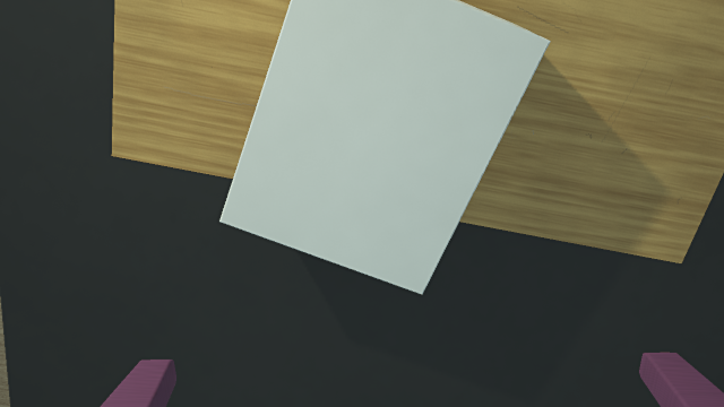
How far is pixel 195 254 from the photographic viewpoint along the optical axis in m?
0.391

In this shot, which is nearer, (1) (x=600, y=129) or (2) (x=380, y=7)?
(2) (x=380, y=7)

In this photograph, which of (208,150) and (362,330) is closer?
(208,150)

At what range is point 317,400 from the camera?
436 mm

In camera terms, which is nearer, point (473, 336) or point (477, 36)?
point (477, 36)

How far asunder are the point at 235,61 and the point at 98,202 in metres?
0.135

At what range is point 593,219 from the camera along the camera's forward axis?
37.0 centimetres

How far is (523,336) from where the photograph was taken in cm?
40.7

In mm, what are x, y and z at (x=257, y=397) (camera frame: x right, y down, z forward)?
(-79, 147, 437)

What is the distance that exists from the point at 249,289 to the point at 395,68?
0.205 m

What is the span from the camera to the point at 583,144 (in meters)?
0.351

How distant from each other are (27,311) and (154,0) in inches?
9.59

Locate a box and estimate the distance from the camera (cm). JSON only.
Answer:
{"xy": [378, 130], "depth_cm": 27.5}

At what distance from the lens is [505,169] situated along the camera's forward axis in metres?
0.359

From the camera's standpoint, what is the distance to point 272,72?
0.267 meters

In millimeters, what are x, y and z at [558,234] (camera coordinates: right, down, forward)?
(127, 20, 375)

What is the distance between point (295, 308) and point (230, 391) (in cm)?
9.2

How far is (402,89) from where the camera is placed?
26.7 centimetres
